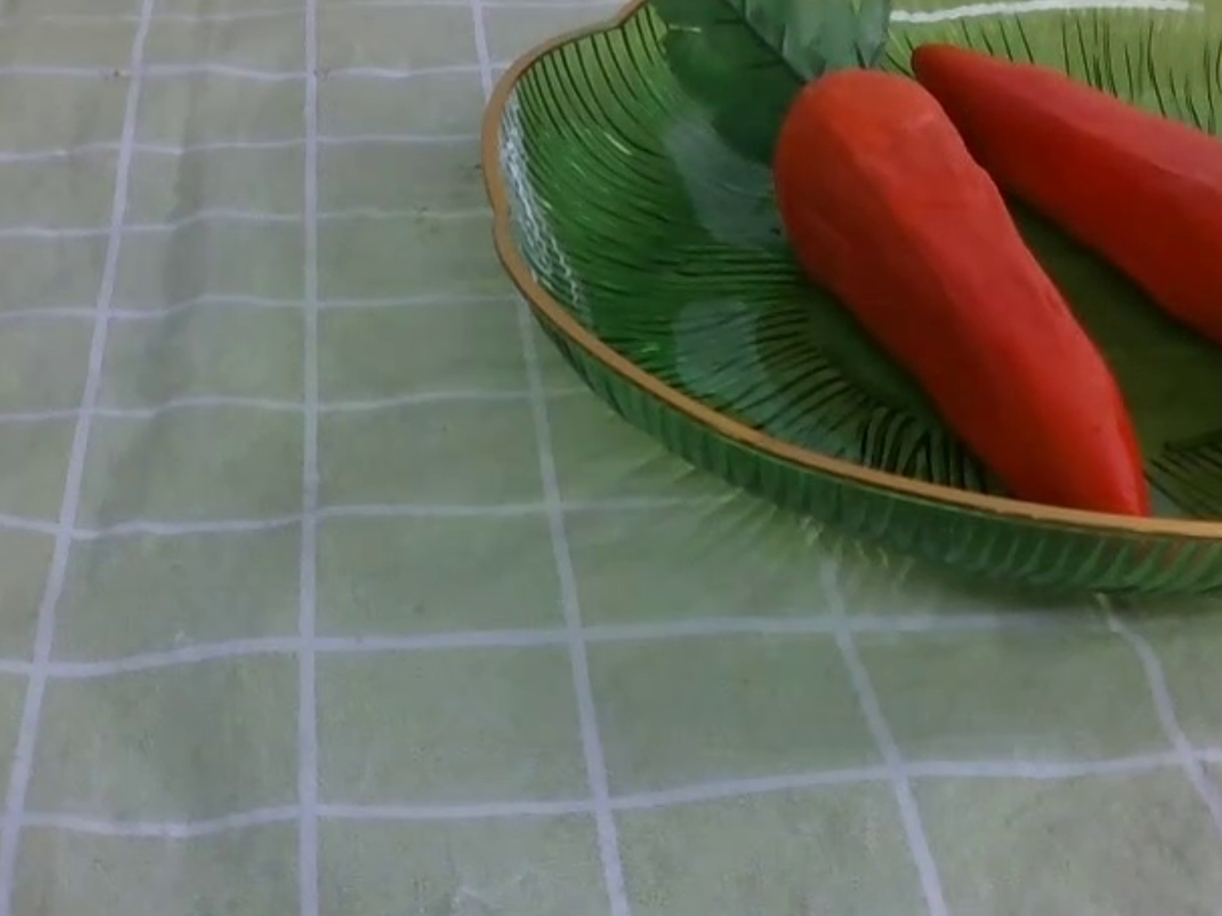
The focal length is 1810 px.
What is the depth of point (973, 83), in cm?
43.6
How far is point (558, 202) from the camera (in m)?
0.40
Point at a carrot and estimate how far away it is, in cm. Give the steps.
Location: (902, 236)
Endpoints: (892, 355), (1033, 259)
Apparent size = sqrt((1033 - 892)**2 + (355 - 259)**2) = 171 px
Real size ~ 3.3 cm
Distance from the camera = focal length * real size / apparent size = 1810 * 3.3 / 171 = 34.9 cm
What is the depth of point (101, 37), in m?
0.52
